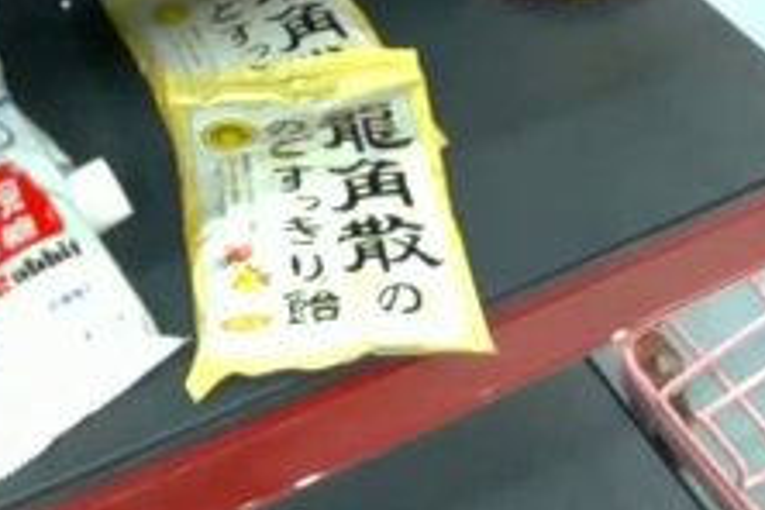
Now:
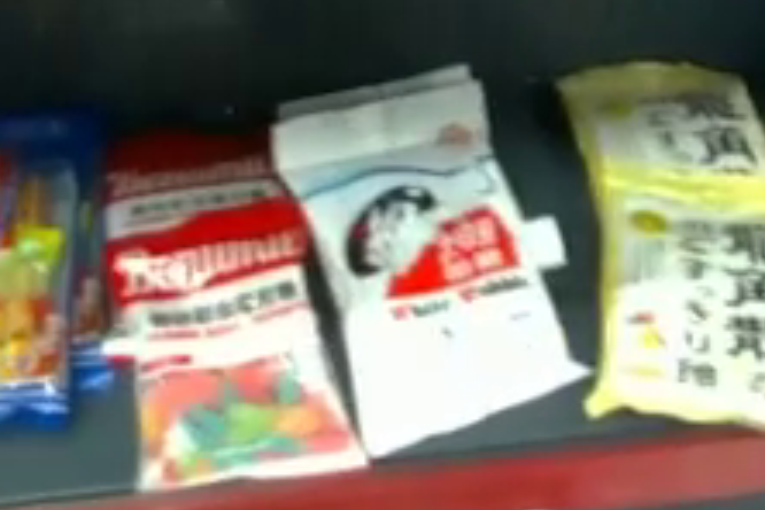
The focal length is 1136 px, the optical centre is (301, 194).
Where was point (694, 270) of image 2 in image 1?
[291, 180]
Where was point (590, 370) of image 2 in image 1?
[186, 339]
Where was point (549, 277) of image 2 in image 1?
[110, 236]
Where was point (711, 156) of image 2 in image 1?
[294, 41]
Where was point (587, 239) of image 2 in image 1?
[162, 177]
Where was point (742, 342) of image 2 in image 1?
[363, 252]
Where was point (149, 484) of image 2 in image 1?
out of view
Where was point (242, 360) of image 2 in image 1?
out of view
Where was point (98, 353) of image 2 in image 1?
out of view
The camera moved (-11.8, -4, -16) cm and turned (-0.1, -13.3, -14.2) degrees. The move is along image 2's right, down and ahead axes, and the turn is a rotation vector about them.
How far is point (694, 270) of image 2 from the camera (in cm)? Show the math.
Match in image 1: (291, 180)
Lens distortion: small
With the camera's turn undone = (291, 180) rotated by (0.1, 13.3, 14.2) degrees = (560, 209)
Shift in x = 560 - 694 = -134 px
Pixels from centre = 560 - 301 = 259 px
Depth = (focal length * move right - pixels from centre * move ahead) / shift = (1136 * (-11.8) - 259 * (-16)) / (-134) = (-13404.8 - (-4144)) / (-134) = -9260.8 / (-134) = 69.1 cm
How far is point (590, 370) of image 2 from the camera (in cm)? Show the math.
Match in image 1: (186, 339)
Lens distortion: small
With the camera's turn undone = (186, 339) rotated by (0.1, 13.3, 14.2) degrees = (416, 337)
Shift in x = 416 - 590 = -174 px
Pixels from centre = 416 - 301 = 115 px
Depth = (focal length * move right - pixels from centre * move ahead) / shift = (1136 * (-11.8) - 115 * (-16)) / (-174) = (-13404.8 - (-1840)) / (-174) = -11564.8 / (-174) = 66.5 cm
